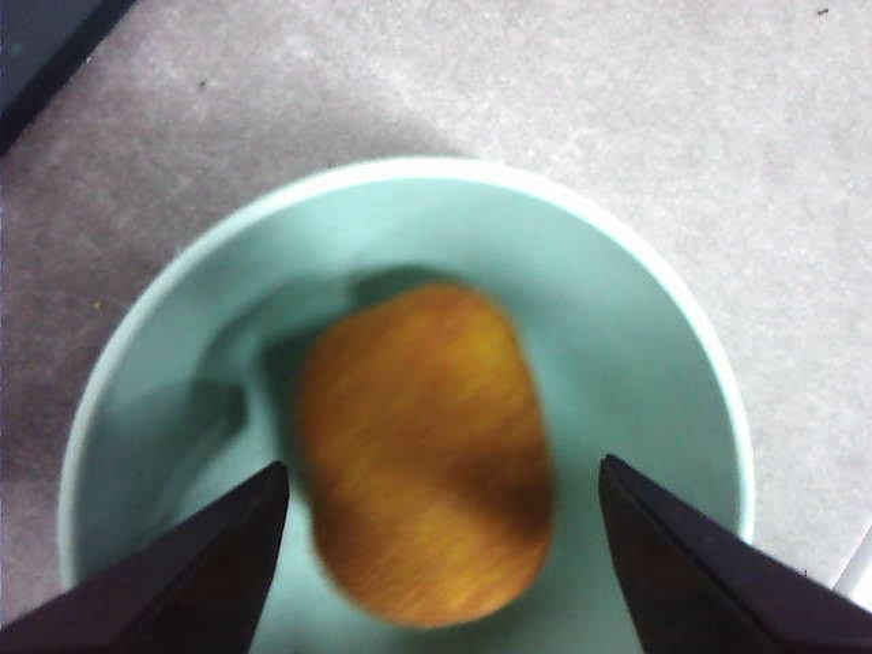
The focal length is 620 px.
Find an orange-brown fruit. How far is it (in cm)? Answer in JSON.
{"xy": [421, 450], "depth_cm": 11.8}
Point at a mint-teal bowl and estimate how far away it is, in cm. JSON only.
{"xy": [654, 312], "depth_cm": 12.2}
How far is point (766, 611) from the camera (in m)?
0.071
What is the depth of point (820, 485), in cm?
18.3
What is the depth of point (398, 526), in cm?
11.8
